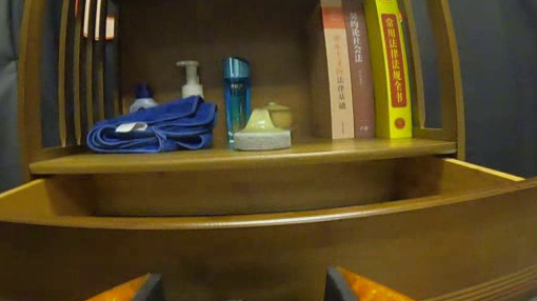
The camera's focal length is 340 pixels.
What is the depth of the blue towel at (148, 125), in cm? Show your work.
True size ~ 20.0 cm
Opposite edges: (90, 131), (216, 120)
Size in the image = sqrt((216 - 90)**2 + (131 - 120)**2) = 126 px
Depth = focal length * true size / size in the image = 340 * 20.0 / 126 = 54.0 cm
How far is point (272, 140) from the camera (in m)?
0.445
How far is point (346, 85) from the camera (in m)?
0.565
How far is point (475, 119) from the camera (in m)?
0.980
